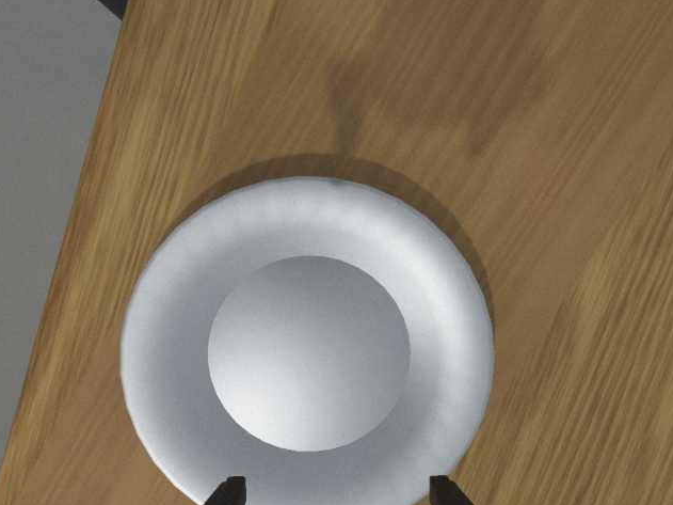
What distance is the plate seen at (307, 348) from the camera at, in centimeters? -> approximately 29.7 cm
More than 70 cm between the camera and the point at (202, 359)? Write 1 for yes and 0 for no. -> 0
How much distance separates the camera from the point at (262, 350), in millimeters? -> approximately 297 mm
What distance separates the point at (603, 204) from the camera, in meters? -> approximately 0.296 m
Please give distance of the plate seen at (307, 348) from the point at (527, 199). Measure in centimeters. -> approximately 16.4 cm
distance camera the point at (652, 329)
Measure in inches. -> approximately 12.1 in
